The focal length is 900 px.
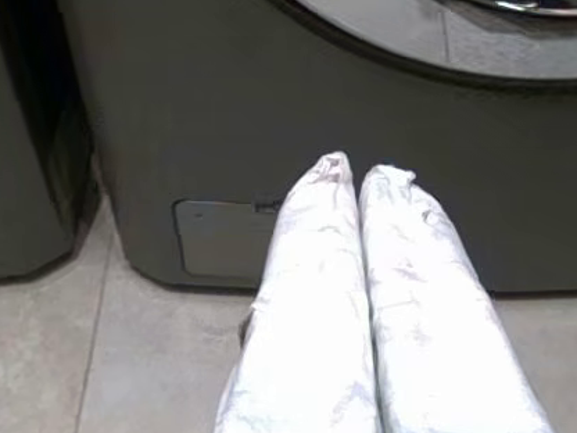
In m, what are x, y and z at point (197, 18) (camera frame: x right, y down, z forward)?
(-0.060, -0.129, 0.596)

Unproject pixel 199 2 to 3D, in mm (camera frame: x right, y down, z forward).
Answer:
(-58, -137, 586)

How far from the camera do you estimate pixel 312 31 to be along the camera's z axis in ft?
1.963

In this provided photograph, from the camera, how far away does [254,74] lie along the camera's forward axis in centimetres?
63.0

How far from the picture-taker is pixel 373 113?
2.157 feet

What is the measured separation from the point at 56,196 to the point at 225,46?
286mm

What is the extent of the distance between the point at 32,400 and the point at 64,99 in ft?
0.899

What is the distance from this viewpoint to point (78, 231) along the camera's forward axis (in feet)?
2.944

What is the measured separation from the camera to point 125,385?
2.681ft

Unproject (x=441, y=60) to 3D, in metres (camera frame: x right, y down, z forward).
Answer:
(0.102, -0.103, 0.606)

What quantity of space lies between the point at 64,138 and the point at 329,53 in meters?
0.320

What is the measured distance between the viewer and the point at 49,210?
819 mm

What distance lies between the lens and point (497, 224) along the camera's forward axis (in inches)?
30.22

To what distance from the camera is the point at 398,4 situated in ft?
1.869

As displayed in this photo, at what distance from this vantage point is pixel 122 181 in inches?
29.28
